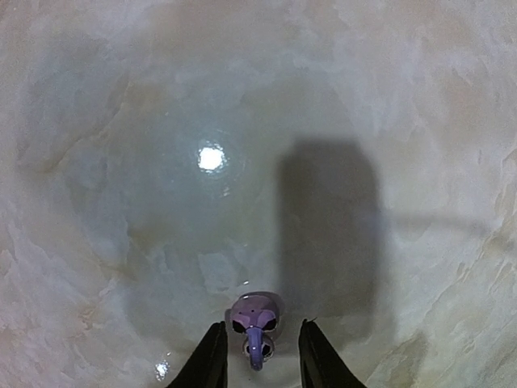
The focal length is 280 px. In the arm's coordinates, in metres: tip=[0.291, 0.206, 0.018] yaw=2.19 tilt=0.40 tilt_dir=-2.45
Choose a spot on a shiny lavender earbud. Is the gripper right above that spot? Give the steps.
Shiny lavender earbud: at (255, 313)
Where the gripper would land: (263, 334)
Gap right in the image ~ -0.003 m
Gap up in the image ~ 0.010 m
Image right, in the arm's axes = (cos(yaw), sin(yaw)) = (cos(2.19), sin(2.19)) = (-0.580, 0.814)
Image up, in the arm's axes = (-sin(yaw), cos(yaw)) = (-0.814, -0.580)
Move = gap right * image right + gap up * image up = -0.003 * (-0.580, 0.814) + 0.010 * (-0.814, -0.580) = (-0.006, -0.008) m
New position = tip + move = (0.291, 0.206) + (-0.006, -0.008) = (0.285, 0.198) m
Length of the move = sqrt((-0.006)**2 + (-0.008)**2) = 0.010 m
Lined up (within 0.02 m)? 0.010 < 0.02, so yes
